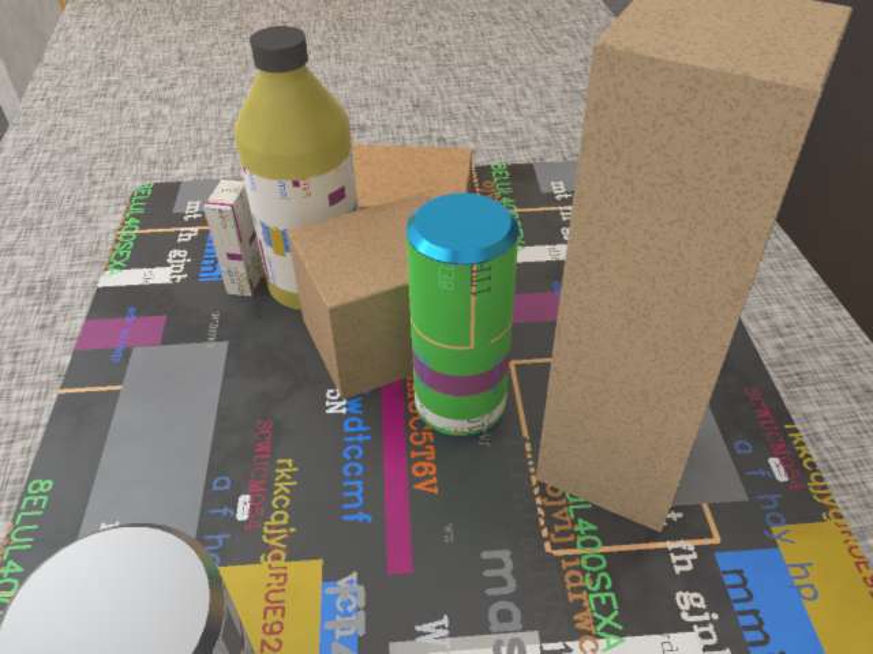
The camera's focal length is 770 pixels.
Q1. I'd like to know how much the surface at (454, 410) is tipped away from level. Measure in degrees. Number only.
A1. 90

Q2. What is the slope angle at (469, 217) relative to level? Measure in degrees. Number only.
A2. 0

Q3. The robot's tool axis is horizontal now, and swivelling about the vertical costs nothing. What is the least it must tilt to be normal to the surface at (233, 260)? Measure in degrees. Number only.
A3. 0

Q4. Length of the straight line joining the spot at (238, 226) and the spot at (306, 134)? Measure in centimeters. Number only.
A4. 9.1

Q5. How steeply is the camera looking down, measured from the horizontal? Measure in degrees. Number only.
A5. 44

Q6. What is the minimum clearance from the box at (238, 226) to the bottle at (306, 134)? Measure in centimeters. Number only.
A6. 0.5

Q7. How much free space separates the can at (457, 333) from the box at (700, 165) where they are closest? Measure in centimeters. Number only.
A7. 3.3

